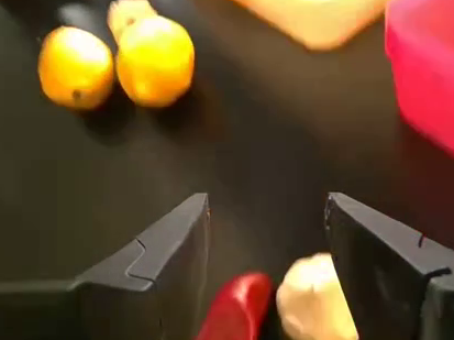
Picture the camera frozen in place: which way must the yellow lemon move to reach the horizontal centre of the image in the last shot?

right

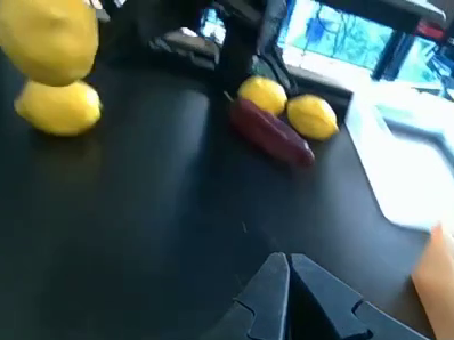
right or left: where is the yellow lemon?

right

